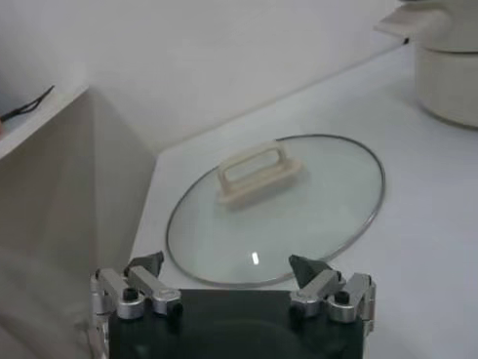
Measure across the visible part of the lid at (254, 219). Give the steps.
Real span: about 27.1 cm
Edges: (172, 259), (379, 161)
Span in pixels = sqrt((379 - 172)^2 + (259 - 161)^2) = 229 px
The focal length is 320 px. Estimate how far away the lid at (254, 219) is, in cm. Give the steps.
Depth = focal length * real span / span in pixels = 320 * 27.1 / 229 = 37.9 cm
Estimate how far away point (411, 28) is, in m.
0.319
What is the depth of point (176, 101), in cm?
67.0
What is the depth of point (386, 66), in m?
0.568
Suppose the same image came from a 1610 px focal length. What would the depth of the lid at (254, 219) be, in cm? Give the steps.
Depth = focal length * real span / span in pixels = 1610 * 27.1 / 229 = 190.5 cm
